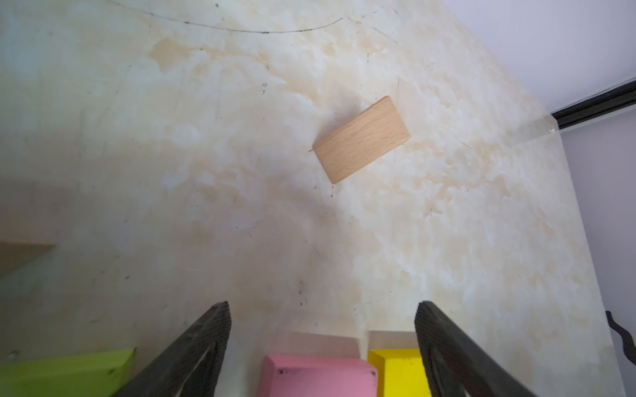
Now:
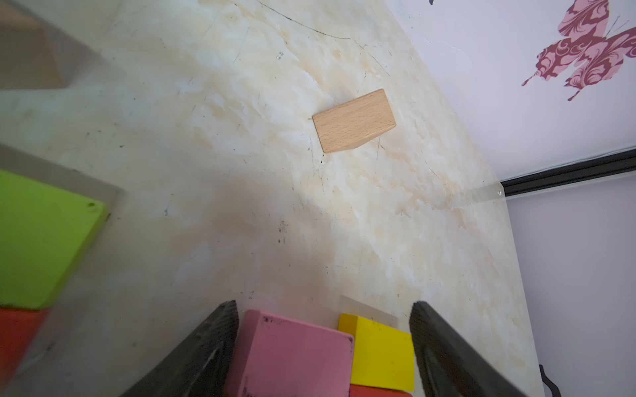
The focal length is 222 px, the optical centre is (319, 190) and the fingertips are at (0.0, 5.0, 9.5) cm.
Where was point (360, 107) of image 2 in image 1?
[365, 124]
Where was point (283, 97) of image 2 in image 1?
[276, 139]
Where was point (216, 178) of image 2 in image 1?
[225, 267]
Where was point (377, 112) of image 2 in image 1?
[385, 127]
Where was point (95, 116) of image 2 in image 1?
[94, 259]
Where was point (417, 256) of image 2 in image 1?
[453, 254]
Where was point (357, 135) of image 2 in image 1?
[366, 157]
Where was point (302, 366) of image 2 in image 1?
out of view
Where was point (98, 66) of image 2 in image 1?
[82, 202]
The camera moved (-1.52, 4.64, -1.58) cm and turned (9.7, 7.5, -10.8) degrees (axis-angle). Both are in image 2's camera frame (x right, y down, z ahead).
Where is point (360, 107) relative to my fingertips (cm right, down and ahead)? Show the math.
Same point in image 1: (365, 124)
Lens distortion: small
Corrected for the turn = (365, 124) rotated by (-9.7, -7.5, 10.8) degrees = (342, 171)
Parallax in y = 171 - 107 = 64 px
Pixels from centre = 171 - 190 = -19 px
Depth = (focal length * move down - pixels from centre * move ahead) / parallax = (222 * 4.64 - (-19) * (-1.58)) / 64 = (1030.08 - 30.02) / 64 = 1000.06 / 64 = 15.6 cm
Right of the camera ≈ 2.9 cm
Down from the camera ≈ -5.5 cm
From the fingertips = (right, down, depth) - fingertips = (2.9, -5.5, 15.6) - (0.0, 5.0, 9.5) = (2.9, -10.5, 6.1) cm
Between the fingers? no
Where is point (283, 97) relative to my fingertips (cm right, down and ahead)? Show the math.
Same point in image 1: (276, 139)
Lens distortion: small
Corrected for the turn = (276, 139) rotated by (-9.7, -7.5, 10.8) degrees = (254, 166)
Parallax in y = 166 - 97 = 69 px
Pixels from centre = 166 - 190 = -24 px
Depth = (focal length * move down - pixels from centre * move ahead) / parallax = (222 * 4.64 - (-24) * (-1.58)) / 69 = (1030.08 - 37.92) / 69 = 992.16 / 69 = 14.4 cm
Right of the camera ≈ -2.4 cm
Down from the camera ≈ -5.6 cm
From the fingertips = (right, down, depth) - fingertips = (-2.4, -5.6, 14.4) - (0.0, 5.0, 9.5) = (-2.4, -10.6, 4.9) cm
Between the fingers? no
